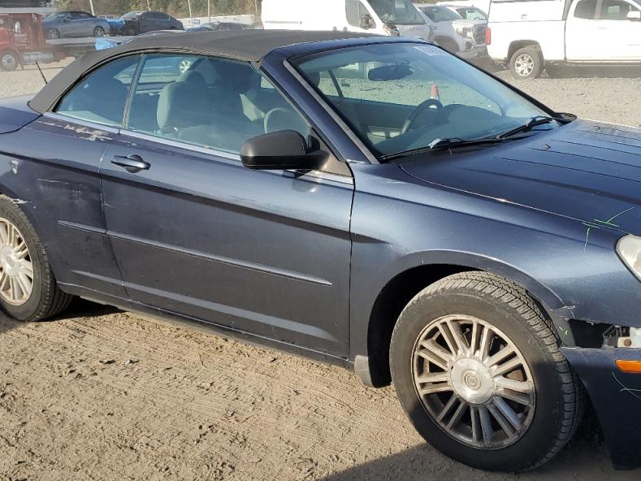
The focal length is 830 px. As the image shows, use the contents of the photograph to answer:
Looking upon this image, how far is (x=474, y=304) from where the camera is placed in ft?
9.88

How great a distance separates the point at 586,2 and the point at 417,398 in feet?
55.1

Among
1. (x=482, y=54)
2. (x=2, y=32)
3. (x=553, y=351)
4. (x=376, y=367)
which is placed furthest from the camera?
(x=2, y=32)

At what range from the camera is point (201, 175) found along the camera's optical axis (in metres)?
3.82

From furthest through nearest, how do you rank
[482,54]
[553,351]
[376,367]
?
1. [482,54]
2. [376,367]
3. [553,351]

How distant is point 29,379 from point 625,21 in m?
16.3

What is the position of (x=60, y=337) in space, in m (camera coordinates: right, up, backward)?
(-1.47, -0.55, -4.84)

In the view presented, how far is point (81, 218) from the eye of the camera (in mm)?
4379

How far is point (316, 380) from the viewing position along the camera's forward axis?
4105 millimetres

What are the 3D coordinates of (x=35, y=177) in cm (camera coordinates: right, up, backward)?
(-152, 34, -459)

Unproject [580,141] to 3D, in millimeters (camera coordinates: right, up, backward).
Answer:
(1214, 462, -3783)

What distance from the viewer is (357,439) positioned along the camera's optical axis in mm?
3520

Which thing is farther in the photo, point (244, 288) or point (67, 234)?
point (67, 234)

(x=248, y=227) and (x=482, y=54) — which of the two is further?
(x=482, y=54)

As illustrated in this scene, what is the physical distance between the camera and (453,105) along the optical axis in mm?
4104

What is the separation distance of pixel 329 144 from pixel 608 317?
1.39 m

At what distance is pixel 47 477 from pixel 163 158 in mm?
1501

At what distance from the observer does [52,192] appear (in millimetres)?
4510

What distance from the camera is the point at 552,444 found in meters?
2.96

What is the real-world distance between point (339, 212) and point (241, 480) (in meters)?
1.13

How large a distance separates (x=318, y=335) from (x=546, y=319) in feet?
3.51

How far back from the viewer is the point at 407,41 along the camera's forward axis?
15.2 feet

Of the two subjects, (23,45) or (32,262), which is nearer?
(32,262)
